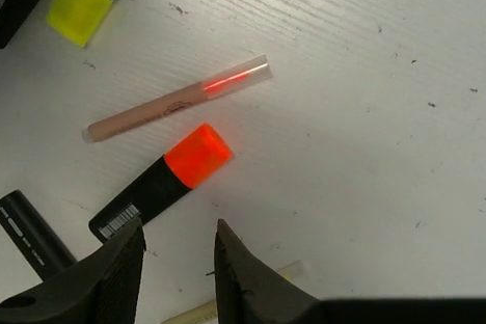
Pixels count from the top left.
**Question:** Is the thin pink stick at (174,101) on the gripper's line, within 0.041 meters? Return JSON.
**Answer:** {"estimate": true}

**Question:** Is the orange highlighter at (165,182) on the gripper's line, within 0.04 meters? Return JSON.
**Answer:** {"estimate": false}

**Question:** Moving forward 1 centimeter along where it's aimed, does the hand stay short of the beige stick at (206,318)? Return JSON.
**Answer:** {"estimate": true}

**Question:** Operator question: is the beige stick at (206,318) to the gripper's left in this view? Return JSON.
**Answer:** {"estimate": false}

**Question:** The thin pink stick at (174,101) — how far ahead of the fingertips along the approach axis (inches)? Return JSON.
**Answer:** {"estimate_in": 4.1}

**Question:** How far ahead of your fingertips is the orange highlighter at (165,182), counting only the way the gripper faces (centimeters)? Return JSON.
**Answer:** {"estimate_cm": 7.4}

